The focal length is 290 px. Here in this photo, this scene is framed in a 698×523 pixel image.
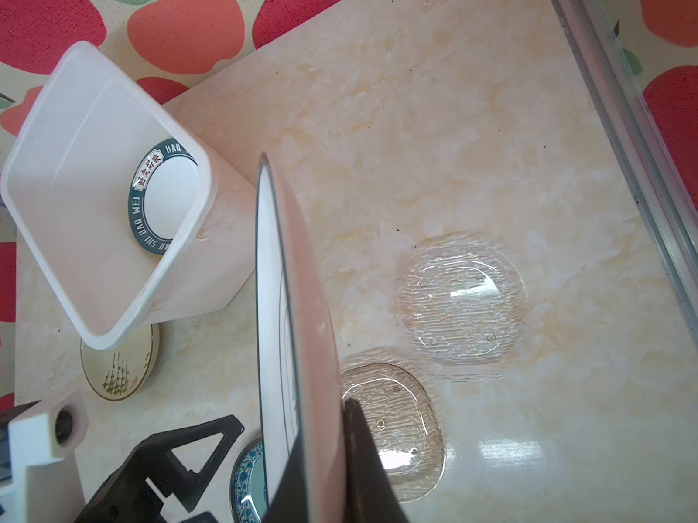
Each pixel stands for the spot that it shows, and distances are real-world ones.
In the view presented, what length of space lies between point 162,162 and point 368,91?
0.360 meters

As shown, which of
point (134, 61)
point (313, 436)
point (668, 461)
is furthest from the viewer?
point (134, 61)

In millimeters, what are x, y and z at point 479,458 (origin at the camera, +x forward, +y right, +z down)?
(344, 143, 205)

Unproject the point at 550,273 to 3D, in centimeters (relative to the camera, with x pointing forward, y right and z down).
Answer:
(33.8, 22.1, 1.1)

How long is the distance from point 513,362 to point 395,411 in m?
0.147

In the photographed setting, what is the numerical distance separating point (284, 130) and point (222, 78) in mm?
173

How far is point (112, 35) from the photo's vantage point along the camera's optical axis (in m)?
0.419

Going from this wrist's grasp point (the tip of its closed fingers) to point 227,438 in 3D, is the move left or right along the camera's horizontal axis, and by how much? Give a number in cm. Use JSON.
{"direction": "left", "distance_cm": 9.7}

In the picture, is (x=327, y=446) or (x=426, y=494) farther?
(x=426, y=494)

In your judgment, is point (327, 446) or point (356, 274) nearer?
point (327, 446)

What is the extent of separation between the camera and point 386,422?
1.226 ft

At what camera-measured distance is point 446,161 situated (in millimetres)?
380

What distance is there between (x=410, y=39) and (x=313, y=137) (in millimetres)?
183

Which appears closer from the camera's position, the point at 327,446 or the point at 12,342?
the point at 327,446

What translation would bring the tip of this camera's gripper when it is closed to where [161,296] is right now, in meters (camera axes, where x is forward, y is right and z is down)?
(0.199, -0.190, -0.013)

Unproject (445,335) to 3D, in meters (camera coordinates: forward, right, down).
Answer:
(0.363, 0.114, 0.082)

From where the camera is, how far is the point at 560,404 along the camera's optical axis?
32.7cm

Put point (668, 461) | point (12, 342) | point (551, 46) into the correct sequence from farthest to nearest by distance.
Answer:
1. point (12, 342)
2. point (551, 46)
3. point (668, 461)

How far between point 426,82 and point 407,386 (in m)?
0.374

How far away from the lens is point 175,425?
46.7 centimetres

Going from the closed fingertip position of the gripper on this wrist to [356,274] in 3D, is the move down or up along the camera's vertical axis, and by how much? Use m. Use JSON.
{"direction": "up", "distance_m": 0.031}

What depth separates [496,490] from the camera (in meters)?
0.337

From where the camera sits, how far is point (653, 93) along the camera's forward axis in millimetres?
351

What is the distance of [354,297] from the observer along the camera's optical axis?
1.307 ft

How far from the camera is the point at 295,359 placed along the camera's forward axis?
0.258ft

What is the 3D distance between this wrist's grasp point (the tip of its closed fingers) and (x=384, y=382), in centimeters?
30.2

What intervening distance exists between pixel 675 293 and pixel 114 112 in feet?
2.404
